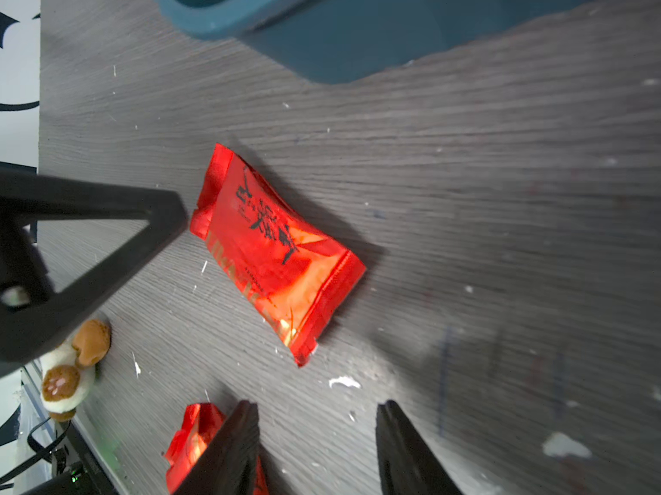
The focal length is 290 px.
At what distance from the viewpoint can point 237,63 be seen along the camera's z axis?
0.161 m

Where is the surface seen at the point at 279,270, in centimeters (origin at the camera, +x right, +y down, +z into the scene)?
(-2.2, 0.9, 12.5)

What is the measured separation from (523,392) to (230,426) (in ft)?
0.293

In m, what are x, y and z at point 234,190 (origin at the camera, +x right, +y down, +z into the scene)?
(-0.048, -0.026, 0.143)

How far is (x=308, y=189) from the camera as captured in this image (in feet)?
0.446

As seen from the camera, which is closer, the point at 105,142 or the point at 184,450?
the point at 184,450

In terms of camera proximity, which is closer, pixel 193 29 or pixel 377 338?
pixel 193 29

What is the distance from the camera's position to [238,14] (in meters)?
0.065

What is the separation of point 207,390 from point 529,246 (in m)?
0.190

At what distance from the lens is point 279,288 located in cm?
12.4

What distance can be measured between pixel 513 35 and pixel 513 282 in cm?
7.2

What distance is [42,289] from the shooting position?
10.1 cm

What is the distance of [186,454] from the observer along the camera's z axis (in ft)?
0.502

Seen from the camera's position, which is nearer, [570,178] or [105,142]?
[570,178]

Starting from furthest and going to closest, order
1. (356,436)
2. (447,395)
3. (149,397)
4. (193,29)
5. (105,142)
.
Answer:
1. (105,142)
2. (149,397)
3. (356,436)
4. (447,395)
5. (193,29)

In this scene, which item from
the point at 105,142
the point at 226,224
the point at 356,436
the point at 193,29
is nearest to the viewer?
the point at 193,29

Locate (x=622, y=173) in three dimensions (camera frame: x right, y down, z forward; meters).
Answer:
(0.078, -0.018, 0.079)

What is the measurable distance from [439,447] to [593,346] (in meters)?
0.059

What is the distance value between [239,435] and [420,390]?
6.6cm

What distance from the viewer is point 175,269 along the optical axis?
0.202 m

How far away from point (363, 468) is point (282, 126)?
151 mm

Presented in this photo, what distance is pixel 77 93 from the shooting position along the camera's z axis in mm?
305

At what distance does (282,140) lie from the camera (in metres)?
0.144
